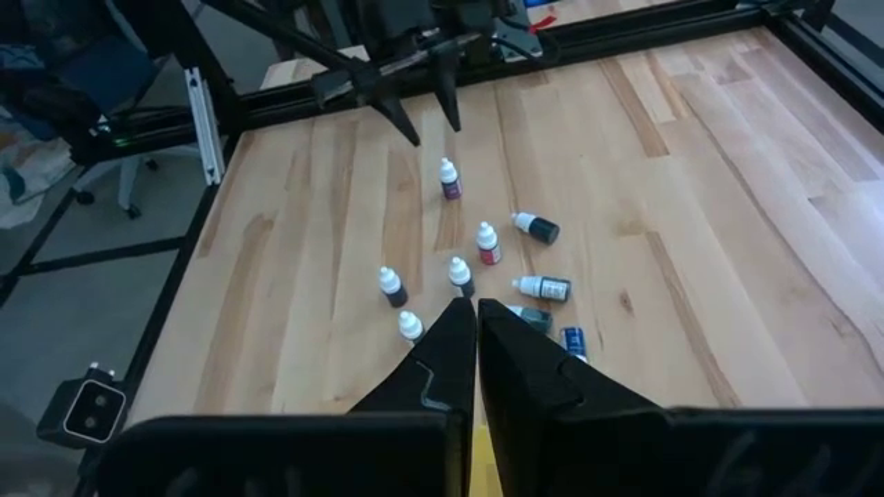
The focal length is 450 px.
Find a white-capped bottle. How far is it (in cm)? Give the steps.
Location: (449, 178)
Opposite edges: (444, 158), (454, 198)
Size in the image = √((454 − 444)² + (198 − 158)²) = 41 px
Physical size ≈ 4.5 cm
Depth = focal length × physical size ÷ size in the image = 450 × 4.5 ÷ 41 = 49.4 cm
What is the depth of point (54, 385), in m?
1.511
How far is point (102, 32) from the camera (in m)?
1.862
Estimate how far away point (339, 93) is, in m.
0.412
